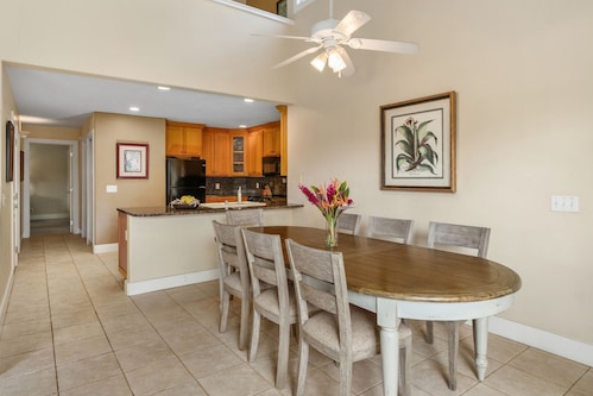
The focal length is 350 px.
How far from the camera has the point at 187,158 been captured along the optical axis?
21.3 ft

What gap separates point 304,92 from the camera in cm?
462

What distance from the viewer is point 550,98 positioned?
239 cm

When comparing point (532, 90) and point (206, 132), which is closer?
point (532, 90)

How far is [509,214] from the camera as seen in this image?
2.67 metres

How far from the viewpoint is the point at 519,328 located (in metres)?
2.66

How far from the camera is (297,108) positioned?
4.77 m

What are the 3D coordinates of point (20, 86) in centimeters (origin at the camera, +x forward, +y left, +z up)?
(395, 315, 128)

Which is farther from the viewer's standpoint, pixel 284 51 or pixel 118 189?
pixel 118 189

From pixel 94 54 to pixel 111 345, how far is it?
2.65m

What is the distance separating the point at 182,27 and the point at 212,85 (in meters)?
0.68

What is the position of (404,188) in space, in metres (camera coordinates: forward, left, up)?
(3.36, -1.04, 0.10)

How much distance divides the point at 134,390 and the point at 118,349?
2.02 feet

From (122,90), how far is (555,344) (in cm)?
483

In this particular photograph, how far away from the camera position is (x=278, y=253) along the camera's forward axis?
6.48 feet

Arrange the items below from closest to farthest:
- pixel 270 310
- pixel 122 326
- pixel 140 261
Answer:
pixel 270 310 < pixel 122 326 < pixel 140 261

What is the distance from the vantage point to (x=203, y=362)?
2384 mm

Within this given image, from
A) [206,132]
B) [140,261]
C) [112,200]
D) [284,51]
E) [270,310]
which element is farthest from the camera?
[206,132]

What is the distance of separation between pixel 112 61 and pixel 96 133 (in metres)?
2.57

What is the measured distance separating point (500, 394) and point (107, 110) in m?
5.84

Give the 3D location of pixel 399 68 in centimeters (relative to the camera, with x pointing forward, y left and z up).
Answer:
(336, -101, 127)

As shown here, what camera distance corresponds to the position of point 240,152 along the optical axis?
730 cm
